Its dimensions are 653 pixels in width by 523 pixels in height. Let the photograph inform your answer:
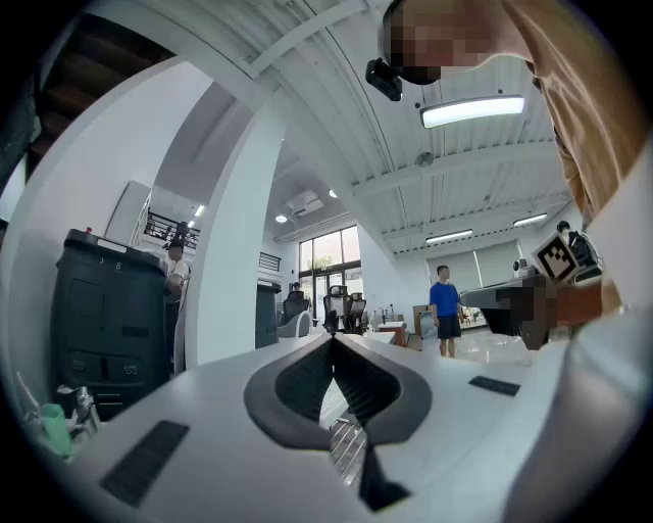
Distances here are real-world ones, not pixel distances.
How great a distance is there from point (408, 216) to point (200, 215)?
6.47 metres

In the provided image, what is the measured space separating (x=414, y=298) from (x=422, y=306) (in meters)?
0.37

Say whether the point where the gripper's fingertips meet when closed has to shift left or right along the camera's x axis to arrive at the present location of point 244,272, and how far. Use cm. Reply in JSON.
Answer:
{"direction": "left", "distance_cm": 31.3}

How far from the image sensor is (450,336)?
1.95 metres

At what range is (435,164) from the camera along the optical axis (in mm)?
1568

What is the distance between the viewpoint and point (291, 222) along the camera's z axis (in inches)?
270.16

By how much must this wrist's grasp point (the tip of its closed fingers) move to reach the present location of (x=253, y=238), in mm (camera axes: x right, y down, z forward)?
(-306, -140, 469)

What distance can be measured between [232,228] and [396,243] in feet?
14.71

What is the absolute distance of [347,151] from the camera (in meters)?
1.63

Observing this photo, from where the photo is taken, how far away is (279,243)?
24.382 ft

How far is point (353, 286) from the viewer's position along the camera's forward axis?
5.58 metres

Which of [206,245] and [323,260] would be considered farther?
[323,260]

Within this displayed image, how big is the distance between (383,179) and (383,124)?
30.12 inches

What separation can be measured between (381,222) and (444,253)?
2955 millimetres

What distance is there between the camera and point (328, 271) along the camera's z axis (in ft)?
20.49

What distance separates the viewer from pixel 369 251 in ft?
18.06

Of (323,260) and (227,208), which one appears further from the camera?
(323,260)

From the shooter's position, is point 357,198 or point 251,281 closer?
point 251,281

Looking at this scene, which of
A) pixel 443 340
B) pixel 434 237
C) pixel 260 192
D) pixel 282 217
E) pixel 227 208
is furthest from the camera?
pixel 282 217

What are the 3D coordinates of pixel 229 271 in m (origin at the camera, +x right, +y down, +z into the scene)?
(-0.335, 0.038, 0.469)

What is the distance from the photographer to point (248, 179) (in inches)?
23.16

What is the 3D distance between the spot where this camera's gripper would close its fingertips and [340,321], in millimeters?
2324

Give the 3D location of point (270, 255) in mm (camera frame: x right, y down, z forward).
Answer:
(-2651, -191, 6892)

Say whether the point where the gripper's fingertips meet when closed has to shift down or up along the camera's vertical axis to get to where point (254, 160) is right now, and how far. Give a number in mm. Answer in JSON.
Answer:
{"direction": "up", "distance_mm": 532}

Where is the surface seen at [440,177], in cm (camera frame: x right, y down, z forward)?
(169.6, -125.4, 186.7)

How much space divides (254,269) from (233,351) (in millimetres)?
306

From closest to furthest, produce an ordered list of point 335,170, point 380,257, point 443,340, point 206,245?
point 206,245, point 335,170, point 443,340, point 380,257
